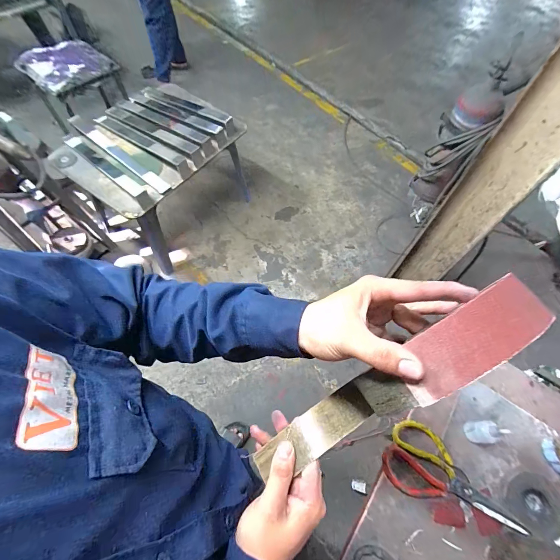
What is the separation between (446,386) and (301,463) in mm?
180

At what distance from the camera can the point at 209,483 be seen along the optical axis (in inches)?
12.62

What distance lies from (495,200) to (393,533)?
1.099 metres

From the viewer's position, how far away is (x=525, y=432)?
19.95 inches

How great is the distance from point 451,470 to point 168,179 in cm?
136.0

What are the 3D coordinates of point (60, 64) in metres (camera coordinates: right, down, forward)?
(-1.109, -1.086, 1.558)

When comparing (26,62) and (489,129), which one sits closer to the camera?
(489,129)

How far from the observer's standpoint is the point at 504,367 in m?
0.571

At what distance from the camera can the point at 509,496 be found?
45.6 cm

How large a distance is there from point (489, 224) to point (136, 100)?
1.711 m

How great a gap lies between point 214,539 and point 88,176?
4.823ft

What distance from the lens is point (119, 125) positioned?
1434 mm

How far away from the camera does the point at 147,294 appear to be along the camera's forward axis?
0.344 m

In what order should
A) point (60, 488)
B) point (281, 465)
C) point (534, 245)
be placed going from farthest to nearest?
point (534, 245) > point (281, 465) > point (60, 488)

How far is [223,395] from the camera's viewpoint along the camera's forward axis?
140.5 cm

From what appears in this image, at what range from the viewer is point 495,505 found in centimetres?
45.1

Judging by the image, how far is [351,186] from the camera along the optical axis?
84.66 inches

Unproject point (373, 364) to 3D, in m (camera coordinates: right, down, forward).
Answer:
(0.068, 0.062, 0.211)

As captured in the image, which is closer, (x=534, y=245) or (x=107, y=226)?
(x=107, y=226)

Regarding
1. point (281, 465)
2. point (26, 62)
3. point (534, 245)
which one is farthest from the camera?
point (534, 245)

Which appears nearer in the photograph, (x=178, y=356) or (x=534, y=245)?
(x=178, y=356)

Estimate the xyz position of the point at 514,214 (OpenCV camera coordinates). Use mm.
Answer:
(1648, -455, 2061)

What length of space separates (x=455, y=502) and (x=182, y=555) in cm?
44.0
